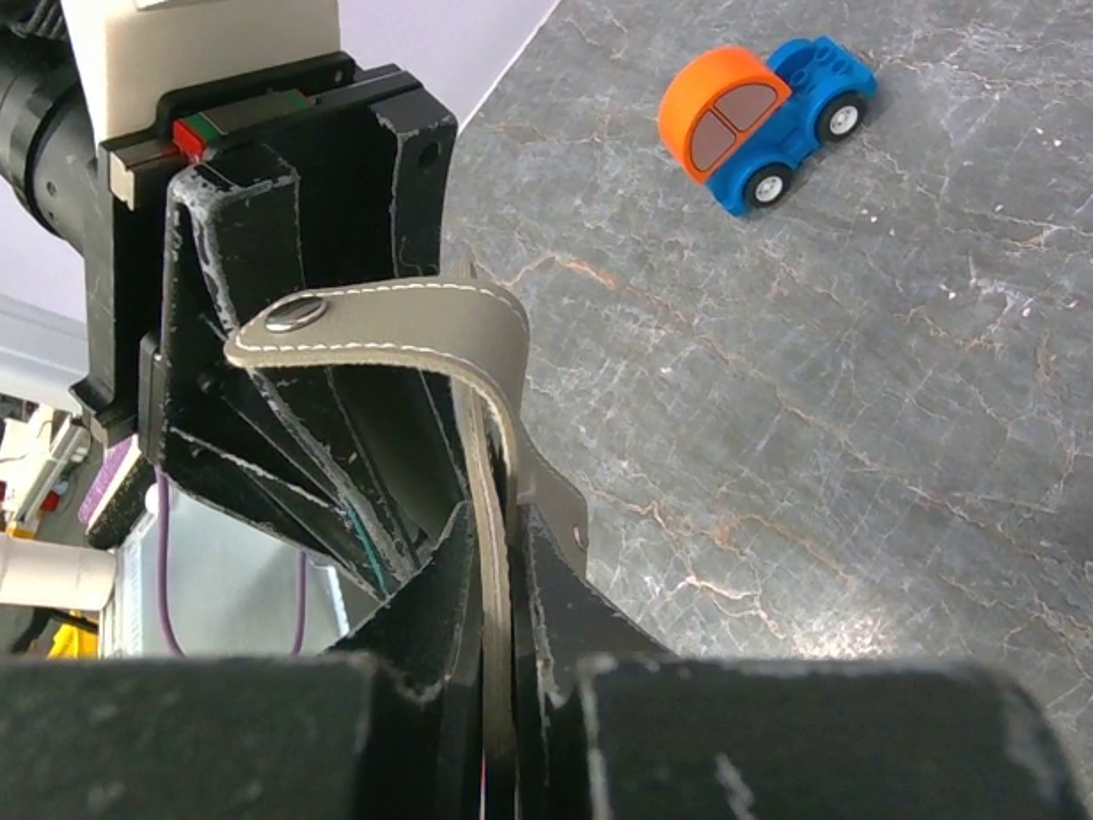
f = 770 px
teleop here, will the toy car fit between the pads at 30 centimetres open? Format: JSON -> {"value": true}
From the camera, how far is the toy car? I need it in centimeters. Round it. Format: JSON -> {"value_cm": 39}
